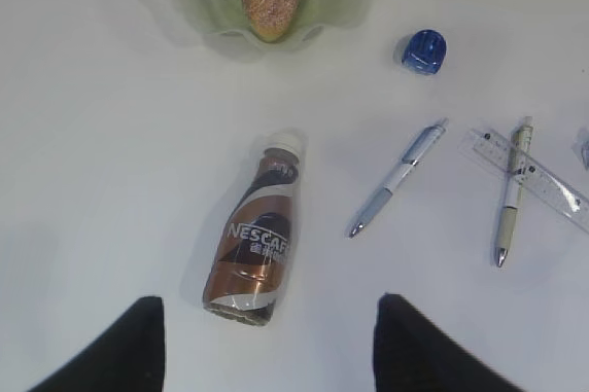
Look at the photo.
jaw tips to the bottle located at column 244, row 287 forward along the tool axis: 9.1 inches
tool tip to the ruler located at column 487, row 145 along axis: 14.3 inches
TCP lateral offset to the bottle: 0.6 inches left
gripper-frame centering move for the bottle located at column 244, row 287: 0.6 inches left, 5.0 inches down
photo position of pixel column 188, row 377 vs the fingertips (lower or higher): lower
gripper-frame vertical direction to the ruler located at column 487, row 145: down
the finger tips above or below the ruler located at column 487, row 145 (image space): below
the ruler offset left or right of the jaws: 8.2 inches right
